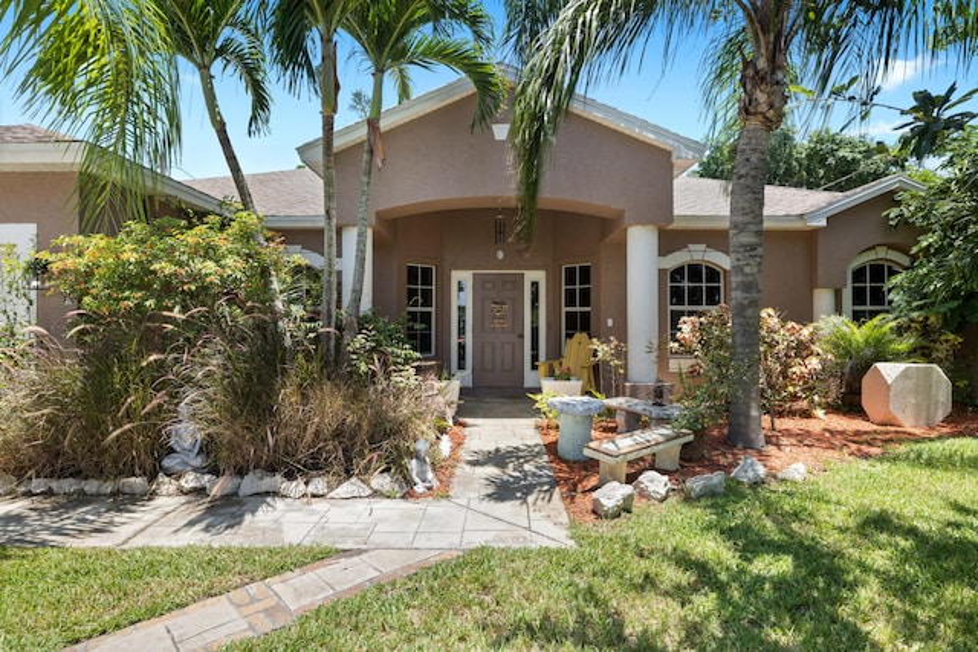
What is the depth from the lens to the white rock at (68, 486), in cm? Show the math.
Edges: (50, 486), (81, 486)
Physical span across the view ≈ 28.4 cm
Span in the image = 81 - 50 = 31 px
Focal length ≈ 500 px
Depth = focal length × physical span / span in the image = 500 × 28.4 / 31 = 458.1 cm
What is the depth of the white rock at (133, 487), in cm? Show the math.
Edges: (117, 486), (149, 486)
Physical span across the view ≈ 29.3 cm
Span in the image = 149 - 117 = 32 px
Depth = focal length × physical span / span in the image = 500 × 29.3 / 32 = 457.8 cm
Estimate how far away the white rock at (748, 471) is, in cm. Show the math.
Edges: (738, 462), (763, 481)
Physical span across the view ≈ 30.2 cm
Span in the image = √((763 - 738)² + (481 - 462)²) = 31 px
Depth = focal length × physical span / span in the image = 500 × 30.2 / 31 = 487.1 cm
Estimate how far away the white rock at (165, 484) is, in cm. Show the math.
Edges: (150, 487), (178, 487)
Physical span across the view ≈ 26.0 cm
Span in the image = 178 - 150 = 28 px
Depth = focal length × physical span / span in the image = 500 × 26.0 / 28 = 464.3 cm
